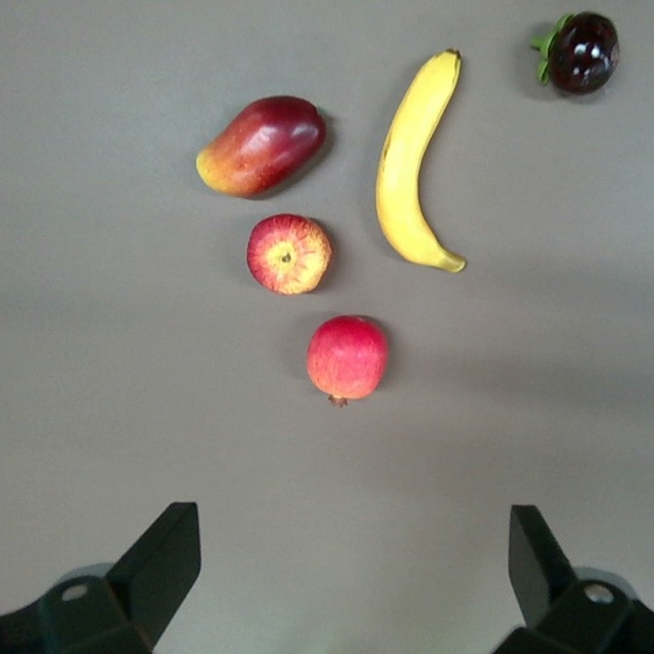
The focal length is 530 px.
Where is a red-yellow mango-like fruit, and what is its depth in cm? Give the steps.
Pixel: (263, 145)
Edge pixels: (218, 191), (310, 102)
Apparent size = √((310 − 218)² + (191 − 102)²) = 128 px
Real size ≈ 11.2 cm
Distance = focal length × real size / apparent size = 530 × 11.2 / 128 = 46.4 cm
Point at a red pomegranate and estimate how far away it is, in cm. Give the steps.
Pixel: (349, 357)
Edge pixels: (327, 396), (366, 320)
Apparent size = √((366 − 327)² + (396 − 320)²) = 85 px
Real size ≈ 8.0 cm
Distance = focal length × real size / apparent size = 530 × 8.0 / 85 = 49.9 cm
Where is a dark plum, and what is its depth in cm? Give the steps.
Pixel: (583, 52)
Edge pixels: (542, 59), (619, 48)
Apparent size = √((619 − 542)² + (59 − 48)²) = 78 px
Real size ≈ 5.9 cm
Distance = focal length × real size / apparent size = 530 × 5.9 / 78 = 40.1 cm
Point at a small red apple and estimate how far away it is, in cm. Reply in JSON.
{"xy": [289, 254], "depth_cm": 46.0}
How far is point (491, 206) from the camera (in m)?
0.501
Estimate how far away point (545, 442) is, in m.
0.555
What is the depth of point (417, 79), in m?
0.451
